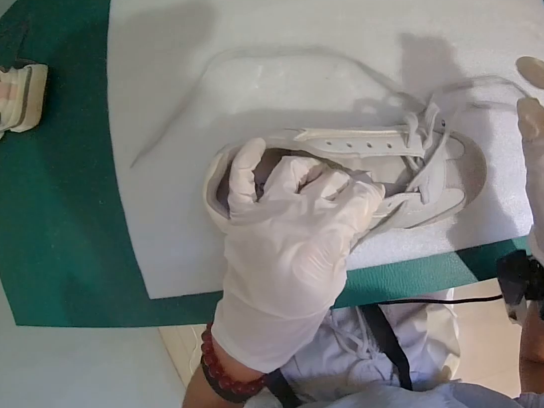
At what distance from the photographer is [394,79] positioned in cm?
24.5

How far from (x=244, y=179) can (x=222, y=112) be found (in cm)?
10.8

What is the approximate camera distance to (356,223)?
6.86 inches

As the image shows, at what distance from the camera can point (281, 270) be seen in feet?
0.543

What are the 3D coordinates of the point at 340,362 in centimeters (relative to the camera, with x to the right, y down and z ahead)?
(8.1, 20.4, 35.0)

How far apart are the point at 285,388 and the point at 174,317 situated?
0.566 ft

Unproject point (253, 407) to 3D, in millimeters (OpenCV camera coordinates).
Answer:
(-44, 294, 379)

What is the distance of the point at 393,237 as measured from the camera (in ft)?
0.880

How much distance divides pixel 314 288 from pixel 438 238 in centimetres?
16.8

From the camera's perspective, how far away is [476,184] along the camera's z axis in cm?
21.3

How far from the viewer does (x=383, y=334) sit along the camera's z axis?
0.372m

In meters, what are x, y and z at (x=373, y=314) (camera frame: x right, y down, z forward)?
(0.143, 0.160, 0.403)

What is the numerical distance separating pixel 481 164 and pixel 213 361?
264 millimetres

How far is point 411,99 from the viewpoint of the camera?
246mm

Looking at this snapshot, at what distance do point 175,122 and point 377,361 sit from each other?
36.1cm

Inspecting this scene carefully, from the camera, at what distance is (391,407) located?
207 mm

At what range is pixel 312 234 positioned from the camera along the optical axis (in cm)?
15.9
